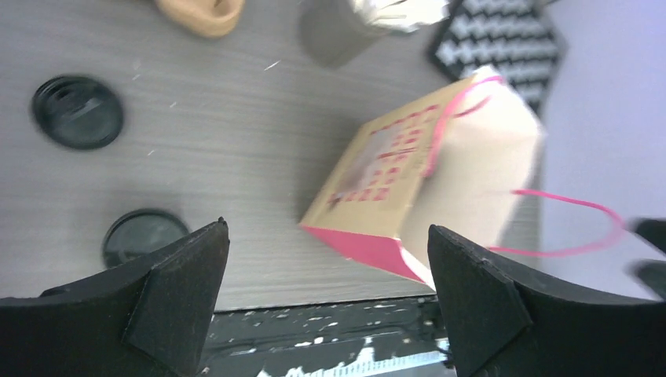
tool tip to the black lid @ x=77, y=109: 42.7 cm
